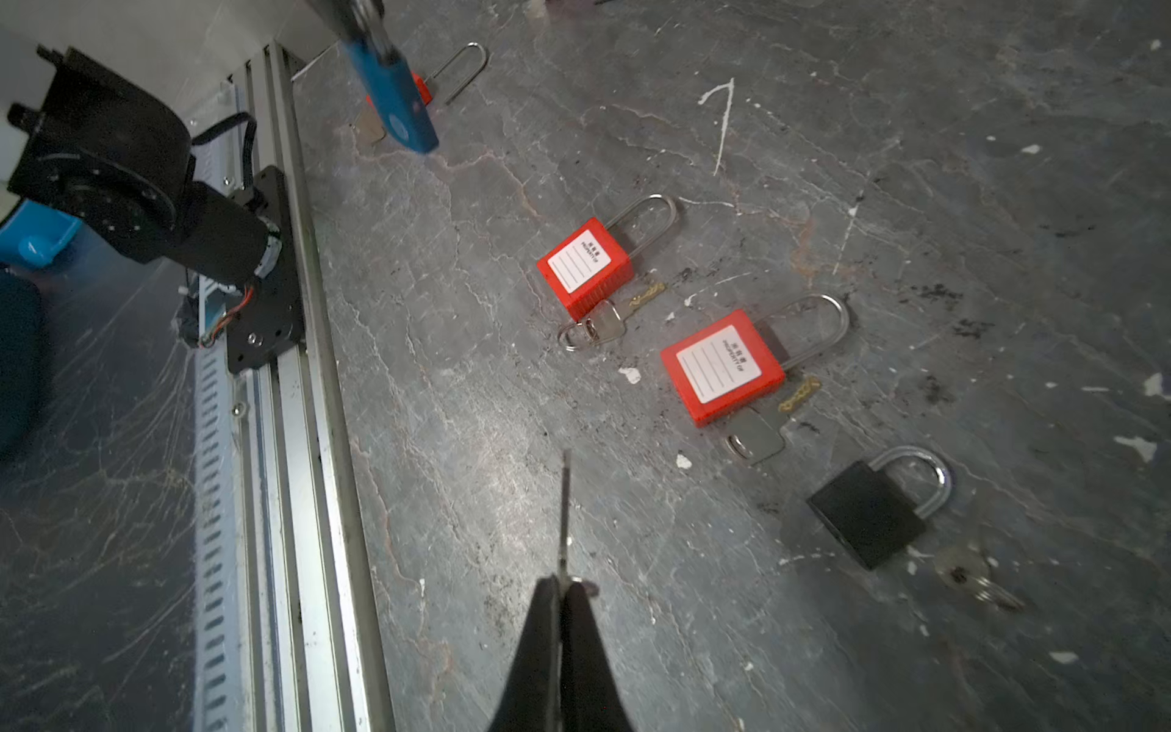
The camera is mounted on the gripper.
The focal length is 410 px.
How far should the jaws open to grab the red padlock at (721,364)? Answer in a sentence.
Answer:
To grasp the red padlock at (721,364), the gripper must open about 3.9 centimeters.
How big is the red padlock at (721,364) along its longest side? Answer in a sentence.
Answer:
In real life, the red padlock at (721,364) is about 9.3 centimeters long.
What is the depth value of the black padlock at (863,509)? Answer in a sentence.
Answer:
The depth of the black padlock at (863,509) is 17.1 centimeters.
distance camera the red padlock at (721,364)
Answer in a sentence.
Answer:
Seen from the camera, the red padlock at (721,364) lies at a depth of 19.8 centimeters.
